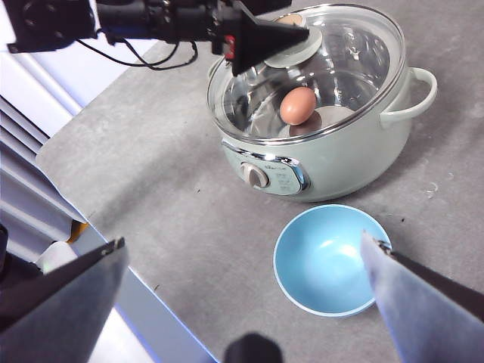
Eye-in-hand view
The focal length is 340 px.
1. I'd like to know the width of the steamer. (Unit: cm)
23.6cm
2. The steamer — depth, in cm?
37.1cm
3. Distance, the plate @ [322, 262] to the steamer @ [340, 165], in cm?
11.3cm
4. the depth at the brownish egg, in cm?
45.1cm
